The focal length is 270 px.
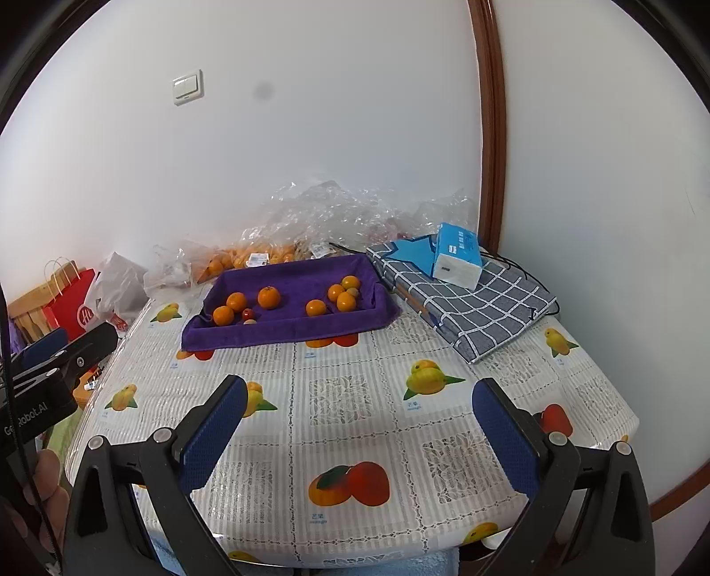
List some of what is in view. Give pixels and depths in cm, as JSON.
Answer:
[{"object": "blue tissue pack", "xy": [457, 257], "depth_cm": 46.7}, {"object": "small red fruit", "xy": [248, 313], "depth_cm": 45.9}, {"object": "purple towel-lined tray", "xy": [283, 332], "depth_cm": 41.4}, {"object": "folded checked cloth", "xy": [479, 306], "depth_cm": 44.7}]

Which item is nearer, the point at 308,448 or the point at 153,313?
the point at 308,448

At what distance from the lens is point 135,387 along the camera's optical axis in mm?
335

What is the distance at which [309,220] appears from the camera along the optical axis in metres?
0.665

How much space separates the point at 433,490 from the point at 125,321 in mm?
859

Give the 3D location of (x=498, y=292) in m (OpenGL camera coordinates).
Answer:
(0.260, 0.016, -0.466)

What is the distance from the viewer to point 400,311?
1.546 feet

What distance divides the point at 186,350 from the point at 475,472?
47.1cm

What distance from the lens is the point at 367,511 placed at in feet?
0.691

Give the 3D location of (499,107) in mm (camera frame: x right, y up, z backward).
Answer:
(373, 519, -525)

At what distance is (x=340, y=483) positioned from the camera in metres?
0.238

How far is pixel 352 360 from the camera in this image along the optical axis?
0.389 meters

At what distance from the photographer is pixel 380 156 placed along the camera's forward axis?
637 millimetres

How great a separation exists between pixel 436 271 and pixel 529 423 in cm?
44.2

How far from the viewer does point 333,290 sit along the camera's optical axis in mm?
490

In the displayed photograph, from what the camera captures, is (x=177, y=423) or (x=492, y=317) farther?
(x=492, y=317)

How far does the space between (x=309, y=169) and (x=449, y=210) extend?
1.289ft

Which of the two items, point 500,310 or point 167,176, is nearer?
point 500,310
